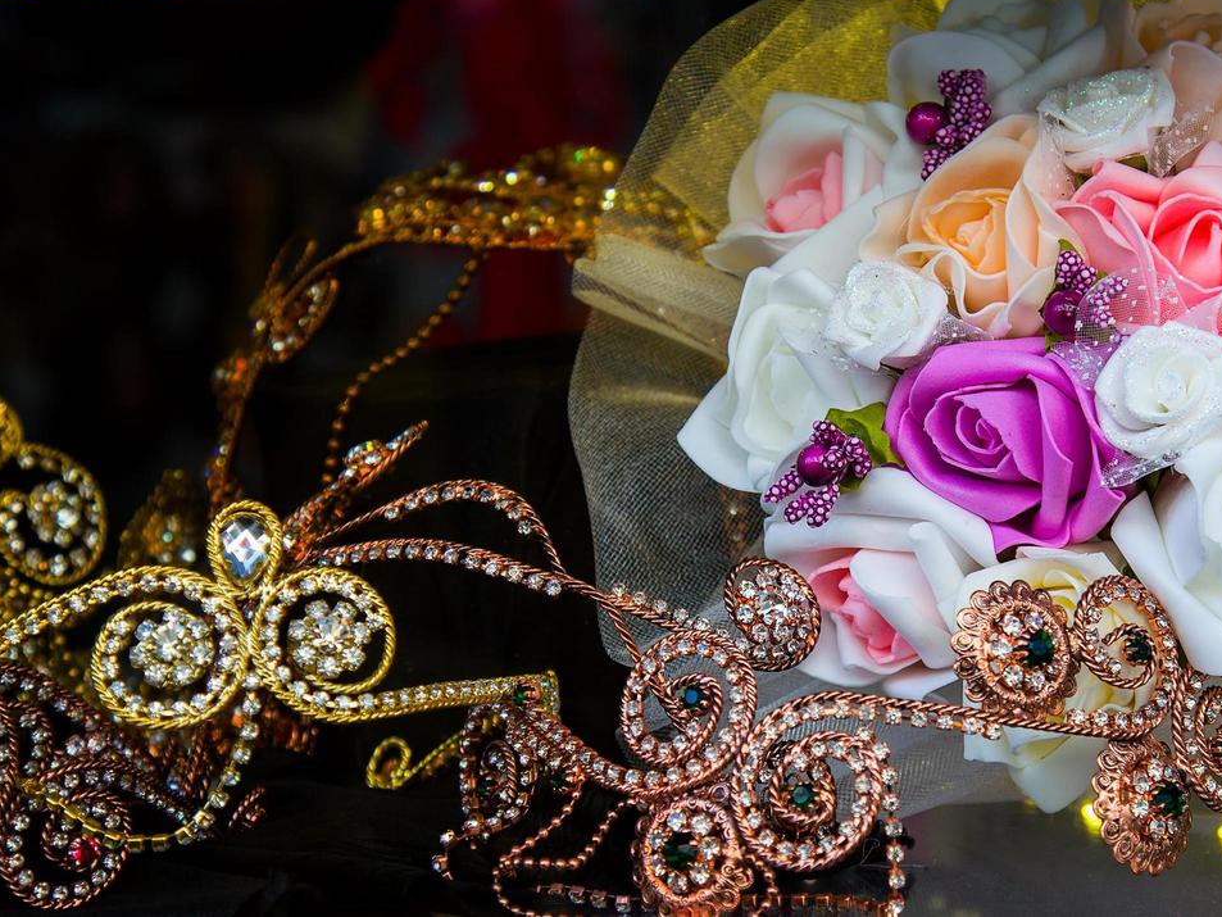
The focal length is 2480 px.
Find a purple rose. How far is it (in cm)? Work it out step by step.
Location: (1007, 441)
Edge pixels: (913, 370), (1109, 520)
Apparent size = sqrt((1109 - 913)^2 + (520 - 370)^2) = 247 px
Actual size: about 7.0 cm
Depth = focal length * actual size / apparent size = 2480 * 7.0 / 247 = 70.3 cm
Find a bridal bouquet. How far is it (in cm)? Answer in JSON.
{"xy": [1105, 341], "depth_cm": 70.9}
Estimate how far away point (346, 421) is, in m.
0.89
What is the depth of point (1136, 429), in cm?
68.3
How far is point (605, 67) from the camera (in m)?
0.94
